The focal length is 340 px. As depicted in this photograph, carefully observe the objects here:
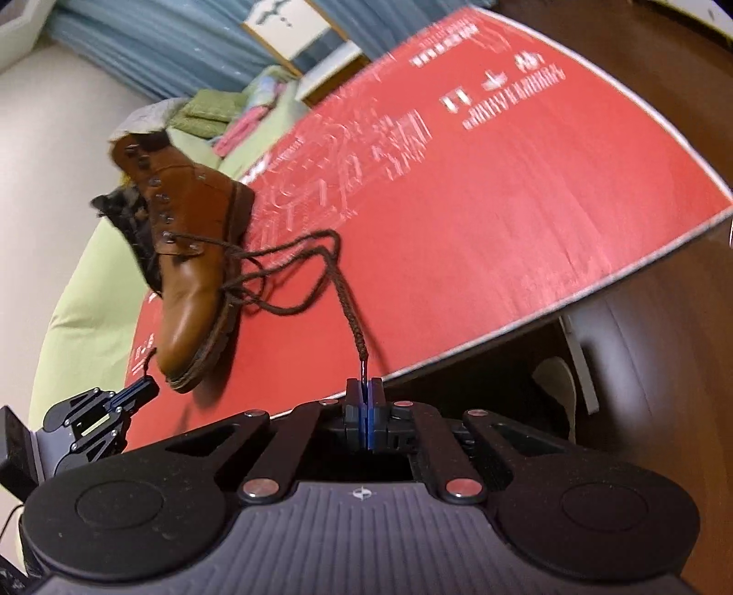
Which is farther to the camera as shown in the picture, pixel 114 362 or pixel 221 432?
pixel 114 362

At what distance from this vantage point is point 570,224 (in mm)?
135

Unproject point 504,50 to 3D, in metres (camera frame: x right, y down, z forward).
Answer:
(0.120, -0.224, 0.210)

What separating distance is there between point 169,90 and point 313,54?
1.066 m

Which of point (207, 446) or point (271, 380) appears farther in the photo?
point (271, 380)

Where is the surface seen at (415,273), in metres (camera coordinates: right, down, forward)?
(0.029, -0.021, 0.186)

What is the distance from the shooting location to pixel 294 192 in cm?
33.1

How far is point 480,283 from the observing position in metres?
0.157

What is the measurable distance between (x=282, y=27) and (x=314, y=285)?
76.33 inches

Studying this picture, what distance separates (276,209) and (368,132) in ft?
0.417

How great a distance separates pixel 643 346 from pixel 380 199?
0.667 metres

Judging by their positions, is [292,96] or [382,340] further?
[292,96]

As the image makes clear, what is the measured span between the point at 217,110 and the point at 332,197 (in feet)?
6.360

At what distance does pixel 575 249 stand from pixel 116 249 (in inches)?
57.92

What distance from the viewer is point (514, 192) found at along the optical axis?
0.530 ft

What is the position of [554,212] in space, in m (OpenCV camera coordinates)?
(0.093, -0.048, 0.142)

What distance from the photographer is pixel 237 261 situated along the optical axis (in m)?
0.323

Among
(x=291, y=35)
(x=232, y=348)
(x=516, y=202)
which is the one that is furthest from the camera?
(x=291, y=35)

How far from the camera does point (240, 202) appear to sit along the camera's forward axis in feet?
1.218

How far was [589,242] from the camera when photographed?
0.126m

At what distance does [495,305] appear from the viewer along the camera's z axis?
0.485 feet

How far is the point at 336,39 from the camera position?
1.739 meters

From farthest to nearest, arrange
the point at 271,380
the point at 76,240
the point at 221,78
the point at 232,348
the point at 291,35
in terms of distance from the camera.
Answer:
the point at 221,78
the point at 291,35
the point at 76,240
the point at 232,348
the point at 271,380
